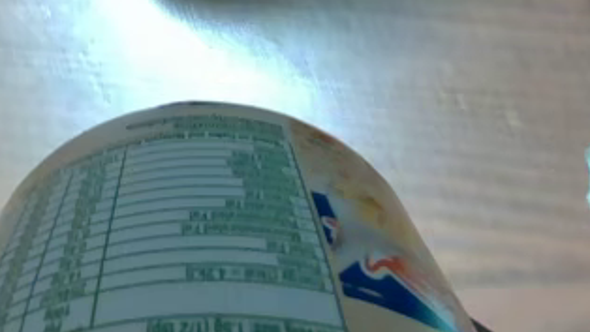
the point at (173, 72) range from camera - 13.8 cm
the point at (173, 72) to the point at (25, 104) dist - 4.0 cm
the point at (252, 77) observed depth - 13.9 cm
